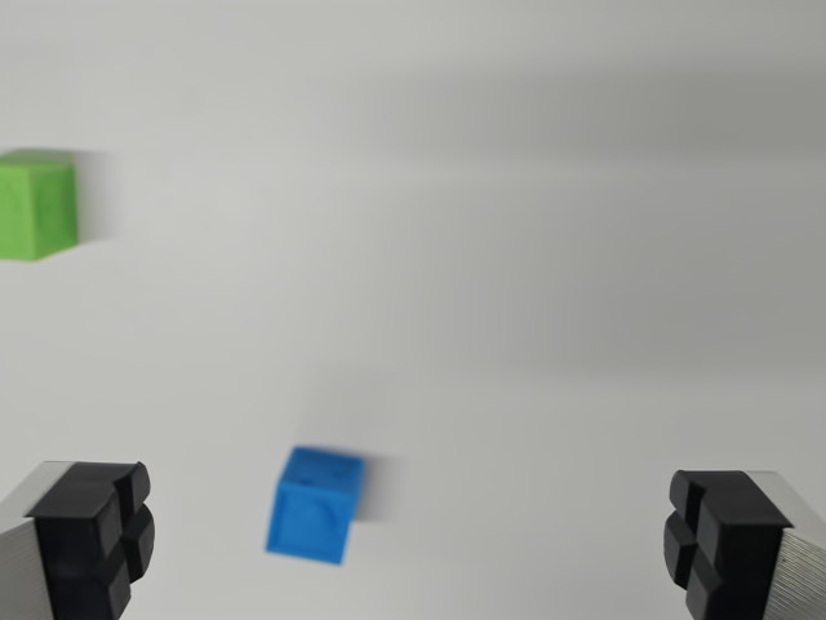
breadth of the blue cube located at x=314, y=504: 5.4 cm
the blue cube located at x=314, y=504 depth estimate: 43.7 cm
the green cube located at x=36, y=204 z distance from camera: 39.0 cm
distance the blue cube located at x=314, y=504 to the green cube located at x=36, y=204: 25.2 cm
